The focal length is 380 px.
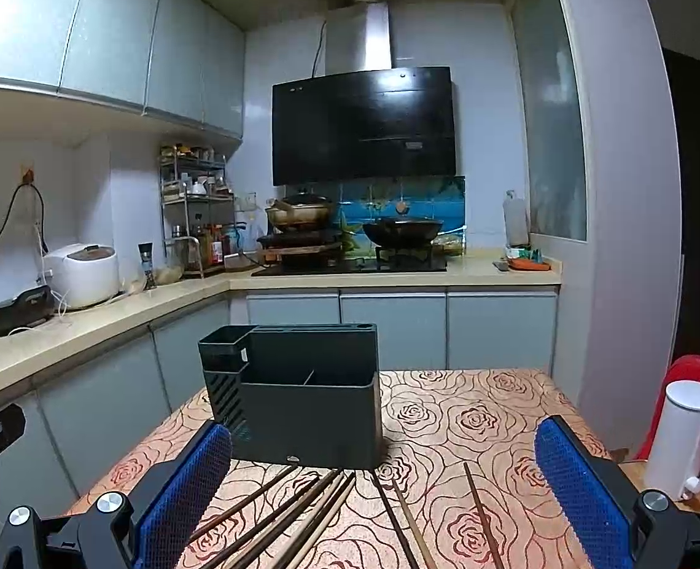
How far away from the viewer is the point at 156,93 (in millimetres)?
1200

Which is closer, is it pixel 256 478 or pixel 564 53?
pixel 256 478

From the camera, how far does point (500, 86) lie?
5.078 feet

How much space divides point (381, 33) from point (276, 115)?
0.65 metres

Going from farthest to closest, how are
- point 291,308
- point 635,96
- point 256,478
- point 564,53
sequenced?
point 291,308 → point 564,53 → point 635,96 → point 256,478

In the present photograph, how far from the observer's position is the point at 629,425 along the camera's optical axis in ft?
2.85

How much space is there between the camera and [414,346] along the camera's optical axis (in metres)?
1.28

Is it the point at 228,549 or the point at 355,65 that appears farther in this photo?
the point at 355,65

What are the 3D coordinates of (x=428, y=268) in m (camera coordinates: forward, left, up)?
(1.352, -0.284, 0.061)

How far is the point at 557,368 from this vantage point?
1.12 meters

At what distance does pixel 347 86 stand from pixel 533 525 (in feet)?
5.79

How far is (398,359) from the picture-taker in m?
1.30

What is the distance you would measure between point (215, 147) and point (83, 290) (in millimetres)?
1044

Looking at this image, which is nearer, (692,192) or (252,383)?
(252,383)

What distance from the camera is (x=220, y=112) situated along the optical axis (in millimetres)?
1655

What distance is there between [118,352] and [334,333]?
730 mm

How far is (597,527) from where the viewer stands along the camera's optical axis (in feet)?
0.19

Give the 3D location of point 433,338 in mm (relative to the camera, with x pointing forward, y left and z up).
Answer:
(1259, -283, -182)

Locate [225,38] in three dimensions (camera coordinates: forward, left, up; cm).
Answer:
(158.6, 67.0, 128.4)

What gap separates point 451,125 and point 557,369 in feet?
3.63

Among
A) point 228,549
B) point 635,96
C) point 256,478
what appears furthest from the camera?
point 635,96

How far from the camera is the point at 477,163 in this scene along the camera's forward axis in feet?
5.39

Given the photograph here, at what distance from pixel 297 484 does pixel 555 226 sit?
1233 millimetres
